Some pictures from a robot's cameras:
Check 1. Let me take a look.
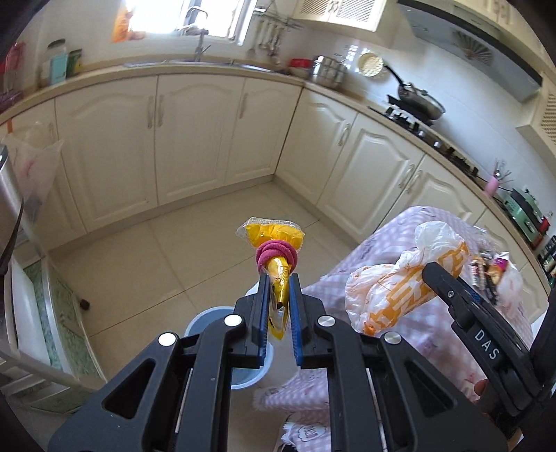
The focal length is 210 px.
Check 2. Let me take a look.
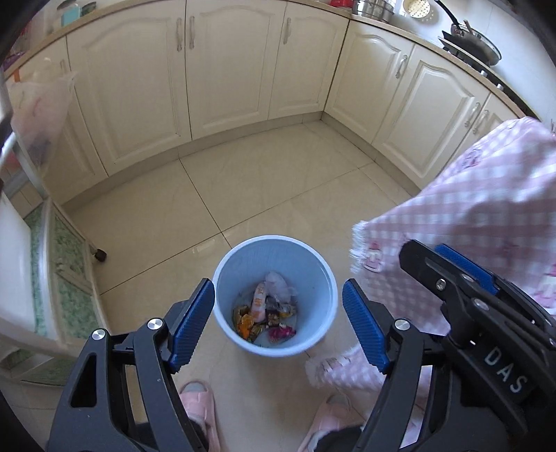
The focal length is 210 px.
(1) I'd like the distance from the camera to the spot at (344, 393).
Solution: approx. 45.8 centimeters
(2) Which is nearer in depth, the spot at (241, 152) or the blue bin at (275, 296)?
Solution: the blue bin at (275, 296)
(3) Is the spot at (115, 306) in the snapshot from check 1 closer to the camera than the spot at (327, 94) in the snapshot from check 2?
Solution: yep
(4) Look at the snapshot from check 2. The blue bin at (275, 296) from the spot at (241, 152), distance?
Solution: approx. 72.4 centimeters
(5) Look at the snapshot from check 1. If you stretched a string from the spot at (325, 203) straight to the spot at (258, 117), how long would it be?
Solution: approx. 66.5 centimeters
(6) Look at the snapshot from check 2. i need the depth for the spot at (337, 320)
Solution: approx. 60.0 centimeters
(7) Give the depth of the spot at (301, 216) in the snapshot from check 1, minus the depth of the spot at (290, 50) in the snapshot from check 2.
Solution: 65.0 centimeters
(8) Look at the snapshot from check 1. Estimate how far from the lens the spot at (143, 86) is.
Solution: approx. 55.8 centimeters
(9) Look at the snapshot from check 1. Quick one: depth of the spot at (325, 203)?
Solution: approx. 133.5 centimeters
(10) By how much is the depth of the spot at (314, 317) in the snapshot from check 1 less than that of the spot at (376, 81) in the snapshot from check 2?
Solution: 76.5 centimeters
